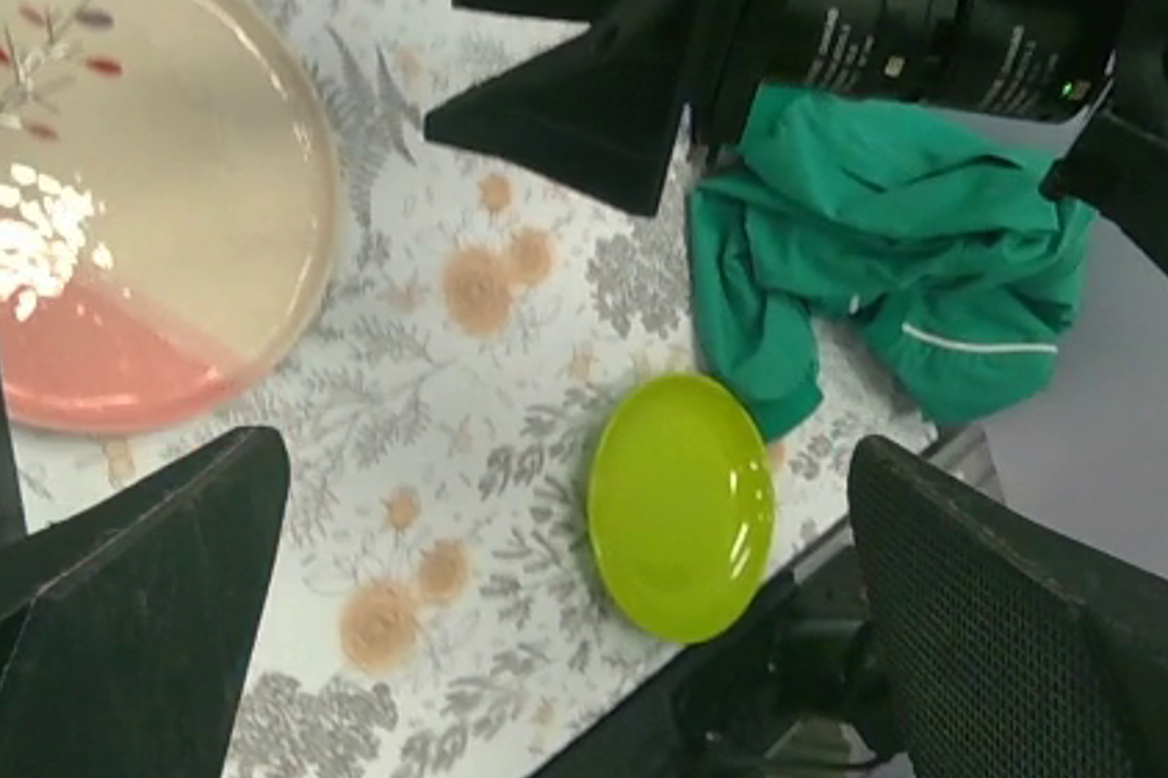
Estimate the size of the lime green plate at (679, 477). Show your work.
Physical size ≈ 14.9 cm
Edge pixels: (680, 375), (680, 640)
Size in the image = 640 - 375 = 265 px
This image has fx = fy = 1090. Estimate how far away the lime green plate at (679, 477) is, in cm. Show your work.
Distance from the camera = focal length * physical size / size in the image = 1090 * 14.9 / 265 = 61.3 cm
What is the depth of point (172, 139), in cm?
45.9
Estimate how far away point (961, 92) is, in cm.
33.0
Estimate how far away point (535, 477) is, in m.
0.572
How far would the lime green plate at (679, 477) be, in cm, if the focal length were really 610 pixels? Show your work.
Distance from the camera = focal length * physical size / size in the image = 610 * 14.9 / 265 = 34.3 cm
